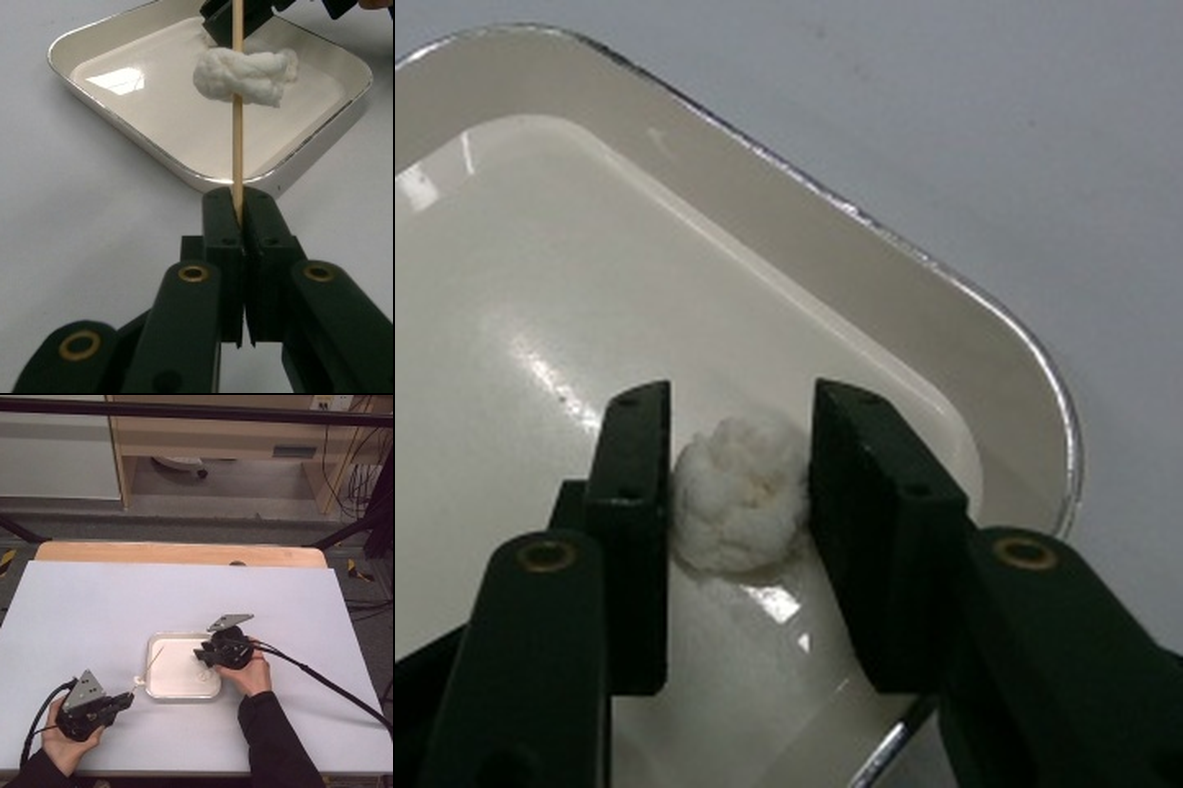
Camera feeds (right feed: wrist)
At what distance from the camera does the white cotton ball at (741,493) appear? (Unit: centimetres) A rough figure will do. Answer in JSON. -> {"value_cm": 9}
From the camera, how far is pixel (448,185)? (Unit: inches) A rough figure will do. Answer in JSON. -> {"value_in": 6}
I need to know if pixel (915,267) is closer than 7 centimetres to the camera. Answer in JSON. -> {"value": false}
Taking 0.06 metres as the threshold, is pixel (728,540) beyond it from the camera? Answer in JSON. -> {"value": true}
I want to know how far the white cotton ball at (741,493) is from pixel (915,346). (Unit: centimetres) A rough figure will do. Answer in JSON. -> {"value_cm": 5}
